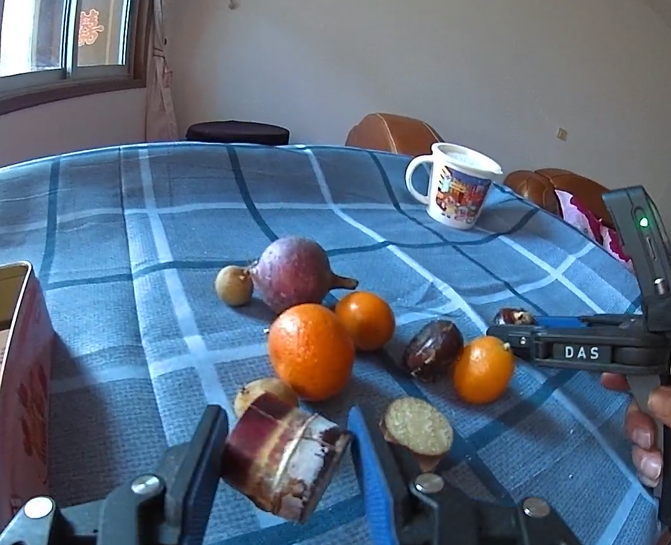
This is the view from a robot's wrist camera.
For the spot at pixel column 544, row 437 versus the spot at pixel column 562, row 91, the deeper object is the spot at pixel column 562, row 91.
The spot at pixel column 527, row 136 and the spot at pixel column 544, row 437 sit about 2803 mm from each other.
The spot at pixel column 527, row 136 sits 2371 mm from the camera.
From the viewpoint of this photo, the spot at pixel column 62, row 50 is 1132 mm away.
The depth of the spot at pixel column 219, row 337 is 204 mm.
